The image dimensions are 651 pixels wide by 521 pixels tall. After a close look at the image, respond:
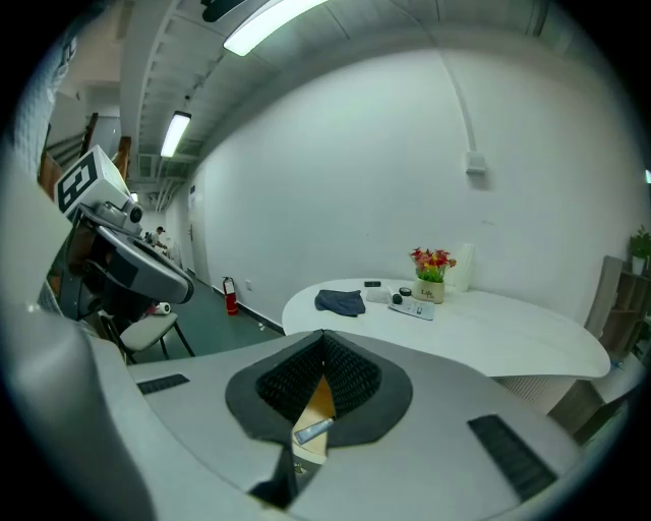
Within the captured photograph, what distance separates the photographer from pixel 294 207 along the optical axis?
102.7 cm

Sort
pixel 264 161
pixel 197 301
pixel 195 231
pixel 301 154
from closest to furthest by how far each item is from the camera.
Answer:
pixel 301 154 → pixel 264 161 → pixel 197 301 → pixel 195 231

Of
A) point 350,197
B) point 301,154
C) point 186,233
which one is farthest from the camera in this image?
point 186,233

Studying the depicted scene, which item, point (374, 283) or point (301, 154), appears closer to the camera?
point (374, 283)

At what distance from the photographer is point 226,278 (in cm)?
160.8

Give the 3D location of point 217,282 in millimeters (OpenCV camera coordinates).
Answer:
(-1685, 390, 2108)

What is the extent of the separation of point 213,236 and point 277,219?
147.9 cm

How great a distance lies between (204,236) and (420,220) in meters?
2.853

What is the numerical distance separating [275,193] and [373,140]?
30.89 inches

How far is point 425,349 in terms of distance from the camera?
278mm

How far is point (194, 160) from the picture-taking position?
2199 millimetres

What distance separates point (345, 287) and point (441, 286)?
37.4 cm

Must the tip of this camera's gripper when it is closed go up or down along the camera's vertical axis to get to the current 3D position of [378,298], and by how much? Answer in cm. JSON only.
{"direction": "down", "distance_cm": 9.5}

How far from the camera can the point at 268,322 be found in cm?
146.5

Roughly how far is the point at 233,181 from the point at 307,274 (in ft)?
4.432

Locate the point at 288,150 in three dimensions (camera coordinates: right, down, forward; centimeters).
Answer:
(-26.8, -78.9, 98.1)

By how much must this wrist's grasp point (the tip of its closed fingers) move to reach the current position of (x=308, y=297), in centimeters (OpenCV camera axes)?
(-5.3, 9.5, 44.9)

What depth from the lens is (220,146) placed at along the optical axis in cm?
158.8

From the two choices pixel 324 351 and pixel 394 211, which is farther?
pixel 394 211

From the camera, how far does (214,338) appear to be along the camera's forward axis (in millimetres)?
1222

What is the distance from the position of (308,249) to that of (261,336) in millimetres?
1021

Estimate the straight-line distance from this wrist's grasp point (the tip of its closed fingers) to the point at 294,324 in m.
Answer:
0.327

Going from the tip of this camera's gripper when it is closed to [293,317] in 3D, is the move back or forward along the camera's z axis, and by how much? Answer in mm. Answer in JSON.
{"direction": "forward", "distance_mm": 318}

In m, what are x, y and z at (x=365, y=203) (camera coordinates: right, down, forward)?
(0.214, -0.286, 0.767)

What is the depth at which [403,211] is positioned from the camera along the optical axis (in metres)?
0.675

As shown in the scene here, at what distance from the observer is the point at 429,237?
2.060 ft
